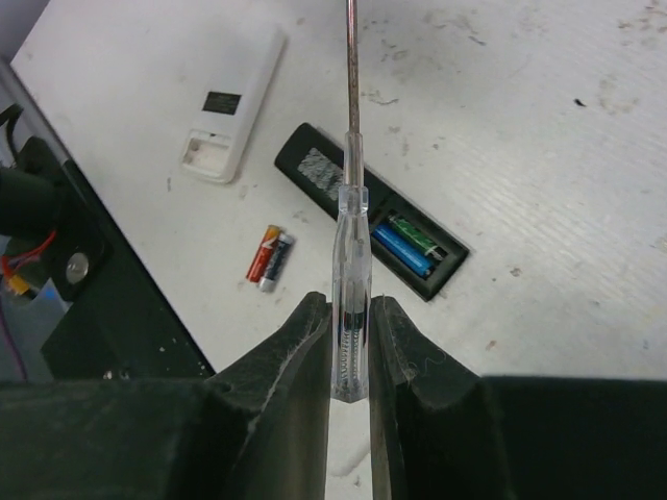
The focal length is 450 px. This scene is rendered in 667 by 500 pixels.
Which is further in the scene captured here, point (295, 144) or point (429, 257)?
point (295, 144)

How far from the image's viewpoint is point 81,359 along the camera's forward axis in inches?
16.02

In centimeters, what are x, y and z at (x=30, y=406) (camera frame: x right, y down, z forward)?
(-2.1, 1.1, 3.3)

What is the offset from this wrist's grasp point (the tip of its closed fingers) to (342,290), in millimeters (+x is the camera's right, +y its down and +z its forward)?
(-3, -5, -4)

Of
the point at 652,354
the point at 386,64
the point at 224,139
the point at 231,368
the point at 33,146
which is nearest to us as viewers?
the point at 231,368

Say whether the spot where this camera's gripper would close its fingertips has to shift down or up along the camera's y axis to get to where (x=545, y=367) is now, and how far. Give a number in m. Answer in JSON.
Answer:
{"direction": "down", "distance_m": 0.044}

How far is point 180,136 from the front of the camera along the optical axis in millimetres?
405

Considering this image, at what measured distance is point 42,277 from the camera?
0.453 m

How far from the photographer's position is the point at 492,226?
0.260 meters

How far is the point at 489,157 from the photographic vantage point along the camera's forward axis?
0.881 feet

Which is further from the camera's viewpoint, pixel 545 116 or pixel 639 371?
pixel 545 116

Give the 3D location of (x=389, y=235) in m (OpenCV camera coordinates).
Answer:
(0.035, -0.009, 0.278)

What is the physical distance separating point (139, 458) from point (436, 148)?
0.279 m

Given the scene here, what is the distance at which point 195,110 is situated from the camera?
0.402 m

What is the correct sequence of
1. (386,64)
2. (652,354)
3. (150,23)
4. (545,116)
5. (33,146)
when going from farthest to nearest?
(33,146), (150,23), (386,64), (545,116), (652,354)

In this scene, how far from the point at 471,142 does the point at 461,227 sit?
54mm

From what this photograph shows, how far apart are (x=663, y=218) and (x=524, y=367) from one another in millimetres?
104

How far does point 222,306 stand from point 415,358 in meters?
0.278

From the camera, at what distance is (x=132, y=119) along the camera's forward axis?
1.450 ft

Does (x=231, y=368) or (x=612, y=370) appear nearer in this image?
(x=231, y=368)

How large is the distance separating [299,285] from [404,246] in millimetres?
84

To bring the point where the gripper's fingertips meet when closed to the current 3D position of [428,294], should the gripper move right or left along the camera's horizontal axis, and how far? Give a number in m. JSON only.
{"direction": "right", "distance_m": 0.050}

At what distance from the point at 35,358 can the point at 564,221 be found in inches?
18.51

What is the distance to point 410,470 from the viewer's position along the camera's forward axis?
0.178 feet

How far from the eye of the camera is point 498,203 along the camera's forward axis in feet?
0.856

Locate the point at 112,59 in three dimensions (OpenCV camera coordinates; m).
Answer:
(-0.229, -0.197, 0.478)

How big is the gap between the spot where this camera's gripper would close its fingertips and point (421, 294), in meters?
0.126
